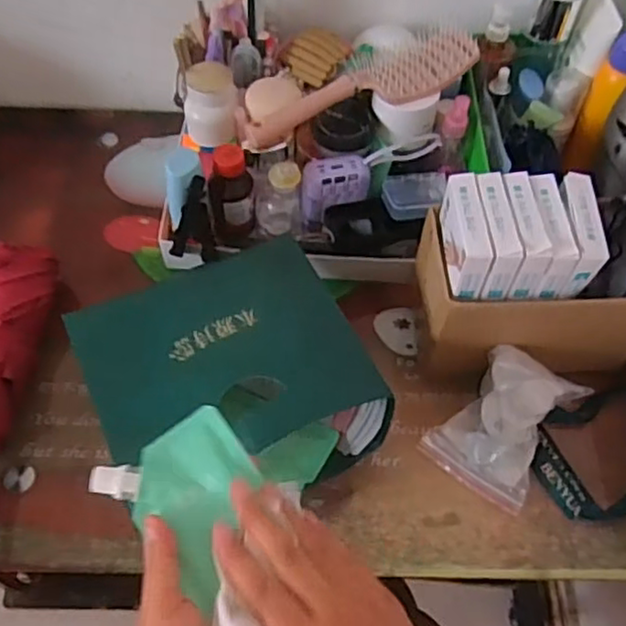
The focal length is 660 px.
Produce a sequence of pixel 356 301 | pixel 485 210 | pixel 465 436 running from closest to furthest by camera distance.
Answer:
1. pixel 485 210
2. pixel 465 436
3. pixel 356 301

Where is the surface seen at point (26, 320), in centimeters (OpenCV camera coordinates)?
(-25.3, 0.7, 57.9)

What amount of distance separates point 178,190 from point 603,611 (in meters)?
0.86

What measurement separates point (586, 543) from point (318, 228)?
14.49 inches

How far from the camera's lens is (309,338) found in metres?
0.52

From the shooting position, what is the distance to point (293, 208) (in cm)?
64.5

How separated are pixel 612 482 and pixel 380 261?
321mm

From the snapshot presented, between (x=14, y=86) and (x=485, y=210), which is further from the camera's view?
(x=14, y=86)

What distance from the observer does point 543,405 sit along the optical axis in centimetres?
53.1

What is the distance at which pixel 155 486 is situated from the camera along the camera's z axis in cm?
40.1

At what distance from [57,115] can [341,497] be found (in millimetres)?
551

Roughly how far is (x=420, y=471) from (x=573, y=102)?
1.309ft

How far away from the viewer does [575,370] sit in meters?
0.58

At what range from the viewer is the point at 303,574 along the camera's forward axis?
0.37 metres

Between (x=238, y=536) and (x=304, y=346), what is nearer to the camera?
(x=238, y=536)

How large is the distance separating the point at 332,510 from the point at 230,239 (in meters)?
0.28

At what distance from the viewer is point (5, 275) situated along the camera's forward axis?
58.9cm

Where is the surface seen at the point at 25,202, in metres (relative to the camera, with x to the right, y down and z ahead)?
(-0.317, -0.121, 0.725)

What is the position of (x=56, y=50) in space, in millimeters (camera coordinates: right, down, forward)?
(-291, -297, 745)

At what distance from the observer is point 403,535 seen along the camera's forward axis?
1.788 ft

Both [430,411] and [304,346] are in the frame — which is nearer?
[304,346]

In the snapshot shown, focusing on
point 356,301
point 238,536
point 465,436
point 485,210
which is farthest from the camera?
point 356,301

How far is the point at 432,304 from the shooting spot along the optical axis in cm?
54.9
